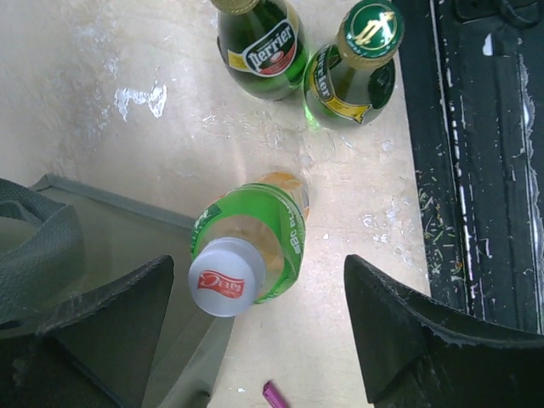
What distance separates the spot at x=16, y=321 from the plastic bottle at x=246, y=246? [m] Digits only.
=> 0.078
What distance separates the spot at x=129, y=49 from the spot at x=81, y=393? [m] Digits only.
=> 0.352
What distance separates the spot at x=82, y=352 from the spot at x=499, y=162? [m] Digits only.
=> 0.358
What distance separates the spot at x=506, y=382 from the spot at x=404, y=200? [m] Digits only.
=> 0.299
